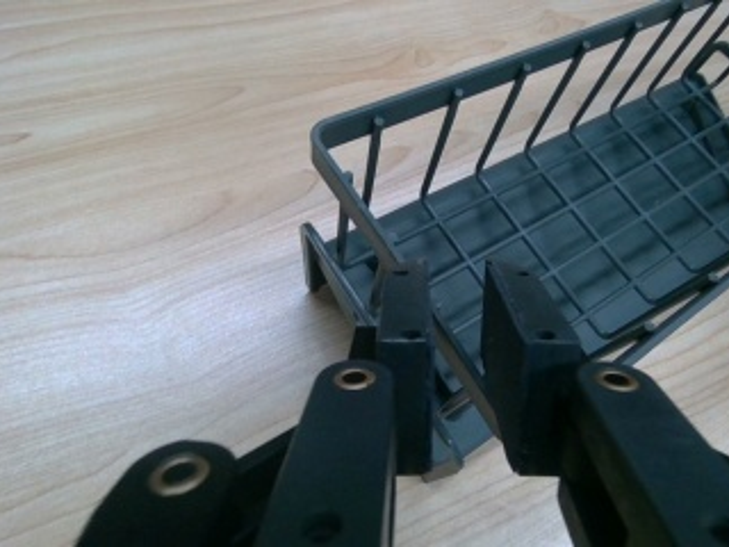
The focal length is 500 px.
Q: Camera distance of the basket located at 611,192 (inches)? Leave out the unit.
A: 9
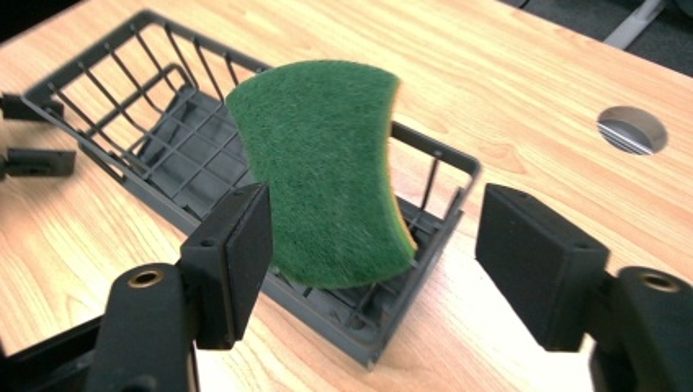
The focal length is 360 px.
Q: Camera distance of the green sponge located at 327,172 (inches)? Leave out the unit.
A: 6
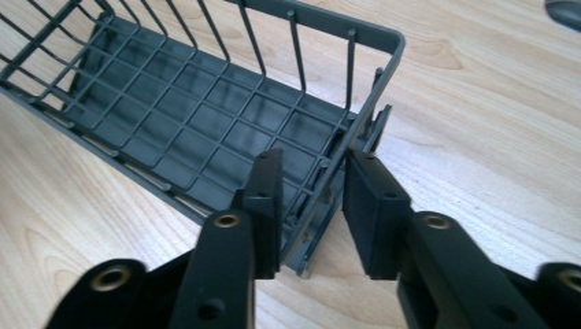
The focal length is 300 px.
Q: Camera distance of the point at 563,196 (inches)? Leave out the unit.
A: 7
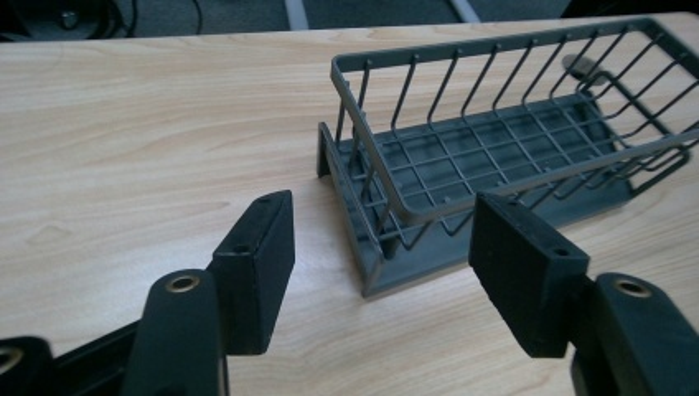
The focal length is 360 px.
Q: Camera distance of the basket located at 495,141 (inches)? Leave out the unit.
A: 11
